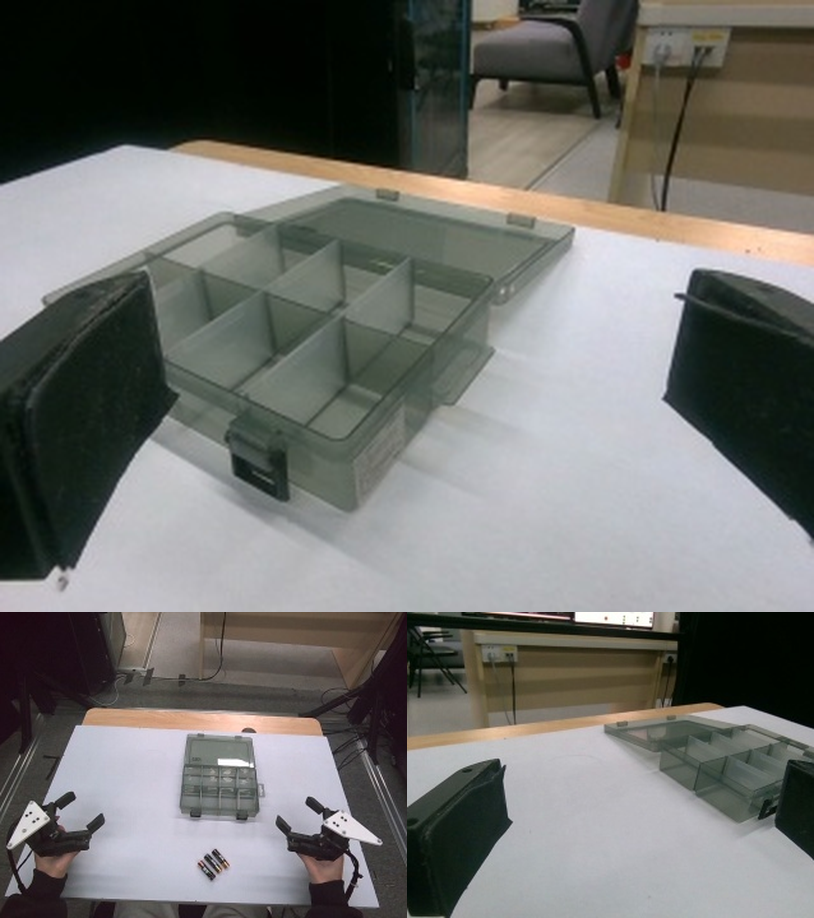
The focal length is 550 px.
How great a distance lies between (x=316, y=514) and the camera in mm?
213

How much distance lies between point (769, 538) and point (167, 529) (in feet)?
0.724

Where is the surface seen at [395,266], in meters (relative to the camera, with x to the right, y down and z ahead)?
(-0.007, -0.022, 0.309)

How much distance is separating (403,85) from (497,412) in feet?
4.890

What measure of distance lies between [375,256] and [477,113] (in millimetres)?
3460

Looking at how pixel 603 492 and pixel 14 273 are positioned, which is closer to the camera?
pixel 603 492

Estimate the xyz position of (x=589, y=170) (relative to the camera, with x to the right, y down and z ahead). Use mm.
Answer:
(815, -613, 2535)

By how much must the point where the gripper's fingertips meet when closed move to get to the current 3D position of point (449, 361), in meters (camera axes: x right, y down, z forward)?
(0.015, 0.017, 0.126)

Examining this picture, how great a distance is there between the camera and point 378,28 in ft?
4.784

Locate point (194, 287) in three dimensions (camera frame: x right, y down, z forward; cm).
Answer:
(-11.6, -1.0, 29.5)

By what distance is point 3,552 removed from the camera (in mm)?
58

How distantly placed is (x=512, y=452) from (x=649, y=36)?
1.417m

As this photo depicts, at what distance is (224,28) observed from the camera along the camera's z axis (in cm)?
111.5

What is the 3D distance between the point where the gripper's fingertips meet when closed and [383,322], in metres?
0.177

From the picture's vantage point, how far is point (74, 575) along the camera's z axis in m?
0.191

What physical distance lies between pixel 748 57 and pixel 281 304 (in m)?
1.380

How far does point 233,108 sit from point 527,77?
2614 millimetres

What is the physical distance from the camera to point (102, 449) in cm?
7.1

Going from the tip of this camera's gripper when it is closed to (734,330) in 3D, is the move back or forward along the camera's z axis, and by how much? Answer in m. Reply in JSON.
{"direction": "back", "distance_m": 0.032}

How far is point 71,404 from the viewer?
0.065 metres

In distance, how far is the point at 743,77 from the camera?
50.02 inches

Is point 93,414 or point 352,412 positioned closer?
point 93,414

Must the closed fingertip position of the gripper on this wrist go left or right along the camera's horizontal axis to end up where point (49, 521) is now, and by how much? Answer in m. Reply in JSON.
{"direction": "left", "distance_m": 0.043}

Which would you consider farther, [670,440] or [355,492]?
[670,440]

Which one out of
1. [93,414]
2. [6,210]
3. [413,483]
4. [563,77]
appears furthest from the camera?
[563,77]

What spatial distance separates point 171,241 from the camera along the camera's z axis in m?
0.330

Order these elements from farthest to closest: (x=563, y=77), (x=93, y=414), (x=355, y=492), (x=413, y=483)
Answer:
(x=563, y=77) → (x=413, y=483) → (x=355, y=492) → (x=93, y=414)
